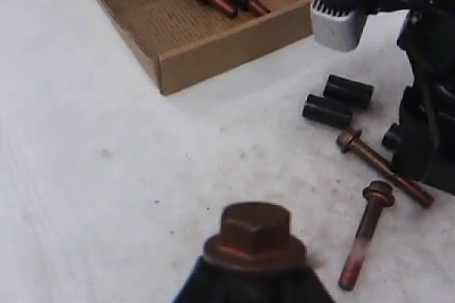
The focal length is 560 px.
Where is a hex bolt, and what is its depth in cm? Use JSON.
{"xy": [378, 195], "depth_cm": 35.8}
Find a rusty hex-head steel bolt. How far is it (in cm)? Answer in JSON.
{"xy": [254, 240], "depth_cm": 10.2}
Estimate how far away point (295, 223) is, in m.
0.357
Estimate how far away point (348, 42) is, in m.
0.285
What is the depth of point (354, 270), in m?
0.333
